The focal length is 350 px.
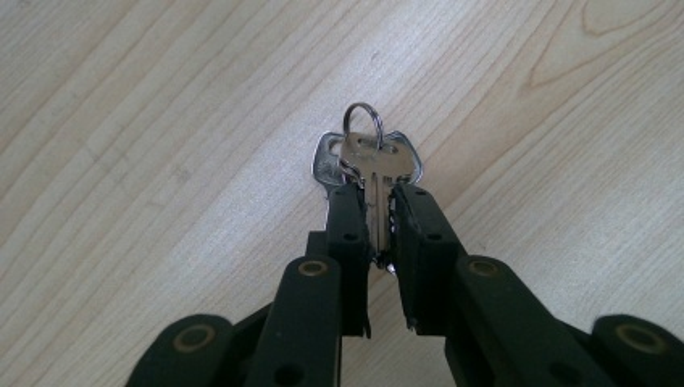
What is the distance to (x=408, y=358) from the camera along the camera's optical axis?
13.0 centimetres

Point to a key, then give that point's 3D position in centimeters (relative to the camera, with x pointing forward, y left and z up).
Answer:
[370, 165], at (10.5, -0.9, 0.8)

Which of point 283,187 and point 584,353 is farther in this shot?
point 283,187

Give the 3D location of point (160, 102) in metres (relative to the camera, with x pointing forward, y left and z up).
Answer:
(0.133, 0.069, 0.035)

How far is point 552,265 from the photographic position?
0.13 meters

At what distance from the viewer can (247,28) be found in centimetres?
13.1

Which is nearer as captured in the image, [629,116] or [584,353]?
[584,353]

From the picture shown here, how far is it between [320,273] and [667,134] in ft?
0.45

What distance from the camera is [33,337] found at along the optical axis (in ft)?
0.45

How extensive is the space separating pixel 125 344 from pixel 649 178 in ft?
0.68

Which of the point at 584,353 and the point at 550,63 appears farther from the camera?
the point at 550,63

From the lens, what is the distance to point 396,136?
128 mm

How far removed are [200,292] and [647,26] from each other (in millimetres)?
191

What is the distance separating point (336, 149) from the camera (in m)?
0.13

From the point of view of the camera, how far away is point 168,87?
133mm

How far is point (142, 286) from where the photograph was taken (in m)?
0.13

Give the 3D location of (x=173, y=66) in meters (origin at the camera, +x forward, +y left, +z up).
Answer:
(0.132, 0.064, 0.048)

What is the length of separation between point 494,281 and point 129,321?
5.28 inches
